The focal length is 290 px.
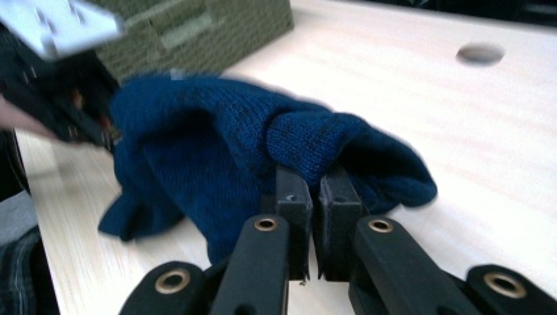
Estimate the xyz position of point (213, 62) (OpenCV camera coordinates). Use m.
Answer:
(-0.102, -0.150, 0.448)

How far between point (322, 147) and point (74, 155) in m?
0.430

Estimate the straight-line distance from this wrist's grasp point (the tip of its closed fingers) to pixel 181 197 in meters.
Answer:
0.079

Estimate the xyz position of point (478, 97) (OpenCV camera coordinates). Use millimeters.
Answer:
(219, -65, 309)

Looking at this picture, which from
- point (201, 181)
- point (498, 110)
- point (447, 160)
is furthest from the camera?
point (498, 110)

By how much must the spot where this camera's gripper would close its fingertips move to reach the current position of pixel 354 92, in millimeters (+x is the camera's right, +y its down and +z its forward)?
(86, -88, 245)

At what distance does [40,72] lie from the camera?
8.15 inches

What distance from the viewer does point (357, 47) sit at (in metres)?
0.428

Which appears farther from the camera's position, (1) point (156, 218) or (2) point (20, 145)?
(2) point (20, 145)

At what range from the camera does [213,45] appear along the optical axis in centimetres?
43.6

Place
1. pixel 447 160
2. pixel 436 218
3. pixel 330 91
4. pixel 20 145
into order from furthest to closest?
pixel 20 145 > pixel 330 91 > pixel 447 160 > pixel 436 218

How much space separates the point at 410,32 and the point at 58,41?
0.438m

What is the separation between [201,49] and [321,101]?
0.204 metres

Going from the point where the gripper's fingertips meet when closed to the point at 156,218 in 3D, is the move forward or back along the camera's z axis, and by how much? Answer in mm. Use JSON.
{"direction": "forward", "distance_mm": 131}

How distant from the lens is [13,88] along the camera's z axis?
0.661 ft

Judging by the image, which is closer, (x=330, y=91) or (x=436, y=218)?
(x=436, y=218)

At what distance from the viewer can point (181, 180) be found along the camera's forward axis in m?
0.157

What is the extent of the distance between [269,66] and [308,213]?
403mm

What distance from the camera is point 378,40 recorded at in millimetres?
433

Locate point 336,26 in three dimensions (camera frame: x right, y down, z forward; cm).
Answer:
(10.1, -22.5, 49.0)

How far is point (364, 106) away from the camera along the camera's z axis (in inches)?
13.22

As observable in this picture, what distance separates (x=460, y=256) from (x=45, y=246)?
0.388 metres

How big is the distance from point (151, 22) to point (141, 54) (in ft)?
0.139

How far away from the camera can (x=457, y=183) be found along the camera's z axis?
0.246 m

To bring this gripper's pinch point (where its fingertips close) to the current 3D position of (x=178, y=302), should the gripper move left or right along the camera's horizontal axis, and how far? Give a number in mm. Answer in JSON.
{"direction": "left", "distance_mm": 27}

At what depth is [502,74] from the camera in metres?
0.327
